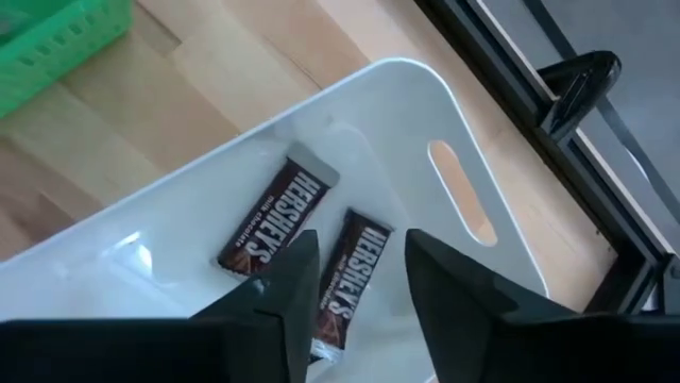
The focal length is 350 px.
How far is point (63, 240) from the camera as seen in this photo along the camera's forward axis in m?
0.101

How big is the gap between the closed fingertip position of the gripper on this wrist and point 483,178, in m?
0.064

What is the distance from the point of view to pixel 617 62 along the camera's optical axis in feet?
0.728

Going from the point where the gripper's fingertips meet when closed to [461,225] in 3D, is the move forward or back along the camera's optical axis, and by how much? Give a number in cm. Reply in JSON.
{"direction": "forward", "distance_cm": 6.3}

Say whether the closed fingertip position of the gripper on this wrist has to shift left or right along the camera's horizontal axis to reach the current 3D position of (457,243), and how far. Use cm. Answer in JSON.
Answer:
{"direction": "right", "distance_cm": 5.1}

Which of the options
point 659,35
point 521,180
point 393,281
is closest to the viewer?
point 393,281

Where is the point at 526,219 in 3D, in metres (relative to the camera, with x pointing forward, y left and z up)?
(0.246, -0.134, -0.021)

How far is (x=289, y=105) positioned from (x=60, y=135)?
114mm

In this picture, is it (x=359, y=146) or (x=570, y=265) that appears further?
(x=570, y=265)

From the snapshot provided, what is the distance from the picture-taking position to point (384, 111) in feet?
0.553

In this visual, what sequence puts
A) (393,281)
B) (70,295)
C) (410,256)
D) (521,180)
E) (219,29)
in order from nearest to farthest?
(410,256) < (70,295) < (219,29) < (393,281) < (521,180)

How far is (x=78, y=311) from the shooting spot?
0.164m

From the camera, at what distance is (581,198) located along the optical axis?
25.4 centimetres

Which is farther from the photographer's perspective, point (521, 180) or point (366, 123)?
point (521, 180)

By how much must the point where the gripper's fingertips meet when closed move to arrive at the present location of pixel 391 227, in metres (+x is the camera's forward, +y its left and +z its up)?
(0.100, -0.021, -0.004)

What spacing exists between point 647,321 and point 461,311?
3.7 centimetres

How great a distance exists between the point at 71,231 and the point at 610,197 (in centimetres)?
31.5

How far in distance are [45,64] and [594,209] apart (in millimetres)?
337

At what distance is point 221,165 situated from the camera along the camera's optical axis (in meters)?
0.181

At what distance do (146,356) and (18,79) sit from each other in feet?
0.508

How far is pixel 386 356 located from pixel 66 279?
16.4cm

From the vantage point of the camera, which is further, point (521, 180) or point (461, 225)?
point (521, 180)

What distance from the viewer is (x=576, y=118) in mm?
218

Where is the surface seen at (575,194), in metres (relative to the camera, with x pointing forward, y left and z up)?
(0.255, -0.175, -0.003)

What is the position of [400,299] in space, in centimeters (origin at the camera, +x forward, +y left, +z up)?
(21.0, -3.7, -6.6)

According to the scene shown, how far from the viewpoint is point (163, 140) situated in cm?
18.0

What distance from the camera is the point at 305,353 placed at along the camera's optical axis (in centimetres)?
8.2
